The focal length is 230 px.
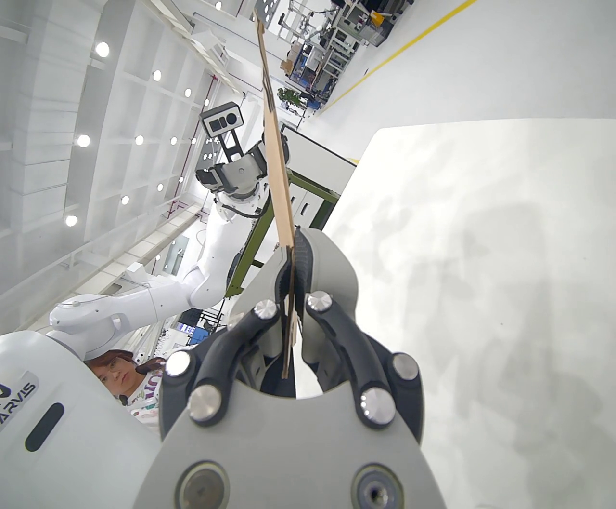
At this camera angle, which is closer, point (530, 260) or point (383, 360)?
point (383, 360)

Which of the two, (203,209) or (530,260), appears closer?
(530,260)

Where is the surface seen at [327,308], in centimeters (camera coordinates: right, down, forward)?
(0.9, 2.3, 8.1)

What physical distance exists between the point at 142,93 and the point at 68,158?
186.0 cm

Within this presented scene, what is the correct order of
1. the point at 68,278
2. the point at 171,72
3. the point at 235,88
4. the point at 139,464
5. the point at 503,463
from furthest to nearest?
the point at 235,88, the point at 171,72, the point at 68,278, the point at 139,464, the point at 503,463

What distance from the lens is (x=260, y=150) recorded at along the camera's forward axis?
1.099 ft

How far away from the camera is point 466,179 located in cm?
27.8

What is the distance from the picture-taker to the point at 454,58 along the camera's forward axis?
1491 mm

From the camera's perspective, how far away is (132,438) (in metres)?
0.36

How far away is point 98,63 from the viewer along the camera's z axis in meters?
3.40

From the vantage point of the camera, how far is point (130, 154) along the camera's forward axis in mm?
4665

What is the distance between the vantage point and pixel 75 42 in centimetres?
294.6

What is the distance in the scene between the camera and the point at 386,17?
2860 mm

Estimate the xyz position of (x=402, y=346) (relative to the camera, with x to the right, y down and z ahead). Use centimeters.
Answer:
(12.5, 13.2, 28.0)

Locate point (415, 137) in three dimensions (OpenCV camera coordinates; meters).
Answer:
(0.215, -0.197, 0.424)

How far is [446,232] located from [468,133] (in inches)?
5.77

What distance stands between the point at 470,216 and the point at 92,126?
224.33 inches

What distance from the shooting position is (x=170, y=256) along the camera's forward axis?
5894 millimetres

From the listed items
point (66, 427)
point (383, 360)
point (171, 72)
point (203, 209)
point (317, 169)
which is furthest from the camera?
point (203, 209)

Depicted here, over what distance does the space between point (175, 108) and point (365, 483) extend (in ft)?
22.79

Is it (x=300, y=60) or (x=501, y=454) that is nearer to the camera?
(x=501, y=454)

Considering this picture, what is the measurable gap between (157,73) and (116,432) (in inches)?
241.88

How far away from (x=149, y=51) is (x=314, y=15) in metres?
3.26
